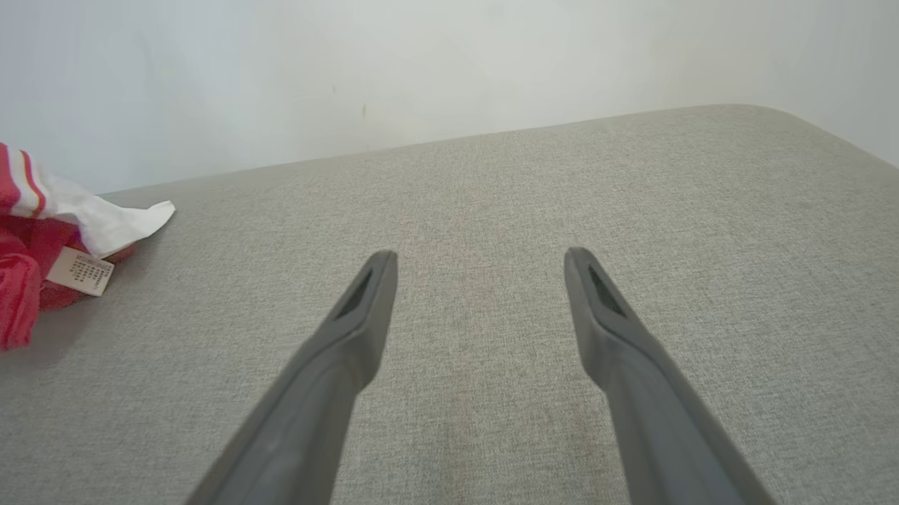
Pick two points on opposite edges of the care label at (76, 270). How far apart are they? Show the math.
True size: about 3.4 cm
Opposite edges: (54, 262), (108, 282)
Apparent size = sqrt((108 - 54)^2 + (282 - 262)^2) = 58 px
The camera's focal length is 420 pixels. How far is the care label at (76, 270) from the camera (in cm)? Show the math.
Depth = focal length * true size / apparent size = 420 * 3.4 / 58 = 24.6 cm
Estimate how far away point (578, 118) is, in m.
0.64
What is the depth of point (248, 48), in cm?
56.1
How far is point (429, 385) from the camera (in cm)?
19.3
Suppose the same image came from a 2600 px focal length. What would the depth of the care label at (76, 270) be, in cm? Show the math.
Depth = focal length * true size / apparent size = 2600 * 3.4 / 58 = 152.4 cm
